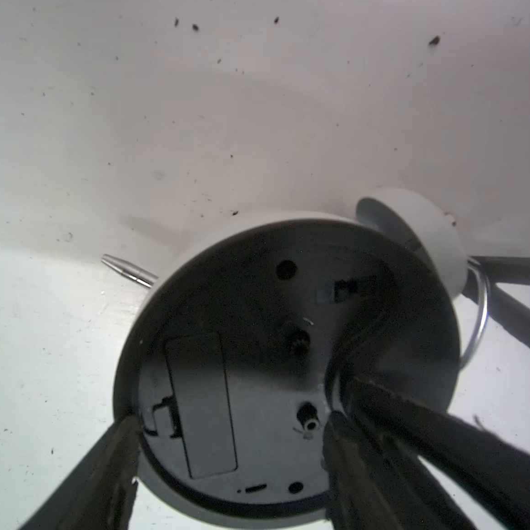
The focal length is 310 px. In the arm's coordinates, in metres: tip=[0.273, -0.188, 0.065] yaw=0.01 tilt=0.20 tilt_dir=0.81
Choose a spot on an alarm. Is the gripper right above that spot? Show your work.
Alarm: pixel (273, 278)
Spot straight below the gripper: (230, 413)
Error right in the image ~ 0.012 m
Error up in the image ~ 0.044 m
Image right, in the arm's axes = (cos(yaw), sin(yaw)) = (cos(0.01), sin(0.01)) = (1.000, 0.010)
Image up, in the arm's axes = (-sin(yaw), cos(yaw)) = (-0.010, 1.000)
Move = error right * image right + error up * image up = 0.012 * (1.000, 0.010) + 0.044 * (-0.010, 1.000) = (0.012, 0.044) m
Goal = tip + move = (0.273, -0.188) + (0.012, 0.044) = (0.285, -0.144) m
Distance to move = sqrt(0.012**2 + 0.044**2) = 0.046 m
Lined up (within 0.02 m)? 0.046 >= 0.02, so no
